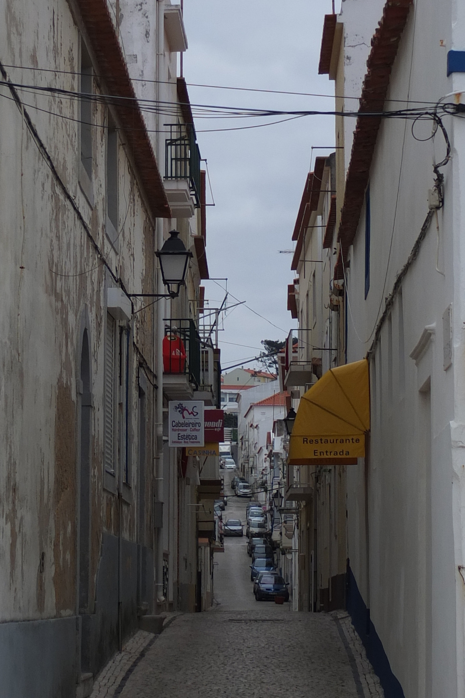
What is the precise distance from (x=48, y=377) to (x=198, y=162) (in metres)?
17.4

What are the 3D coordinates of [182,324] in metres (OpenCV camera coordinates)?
(-1.07, -0.53, 33.61)

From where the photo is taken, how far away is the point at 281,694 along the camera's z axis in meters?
14.4

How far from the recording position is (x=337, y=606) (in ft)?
86.6

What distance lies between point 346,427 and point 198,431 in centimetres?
846

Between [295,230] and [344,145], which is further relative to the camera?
[295,230]

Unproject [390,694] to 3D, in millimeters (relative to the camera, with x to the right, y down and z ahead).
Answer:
(1366, 2977, 13537)

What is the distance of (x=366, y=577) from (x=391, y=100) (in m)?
6.81

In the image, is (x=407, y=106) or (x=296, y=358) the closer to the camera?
(x=407, y=106)

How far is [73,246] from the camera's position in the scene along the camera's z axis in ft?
46.4

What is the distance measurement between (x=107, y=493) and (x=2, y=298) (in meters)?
7.51

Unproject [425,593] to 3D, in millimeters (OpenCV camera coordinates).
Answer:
(1364, 1726, 11052)

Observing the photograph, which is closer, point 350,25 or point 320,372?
point 350,25

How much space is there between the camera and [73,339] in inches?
561

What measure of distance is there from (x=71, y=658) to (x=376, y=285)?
5.65m

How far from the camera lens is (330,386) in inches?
705

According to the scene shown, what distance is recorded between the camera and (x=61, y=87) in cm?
1315

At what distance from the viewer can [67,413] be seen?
1374cm

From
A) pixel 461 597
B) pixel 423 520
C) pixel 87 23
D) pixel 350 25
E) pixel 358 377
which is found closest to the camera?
pixel 461 597

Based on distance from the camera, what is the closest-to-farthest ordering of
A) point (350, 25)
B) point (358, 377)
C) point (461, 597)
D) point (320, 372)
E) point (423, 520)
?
1. point (461, 597)
2. point (423, 520)
3. point (358, 377)
4. point (350, 25)
5. point (320, 372)

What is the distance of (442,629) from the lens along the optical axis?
32.0ft

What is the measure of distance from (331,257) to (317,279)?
4.53 m

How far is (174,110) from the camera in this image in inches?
1020
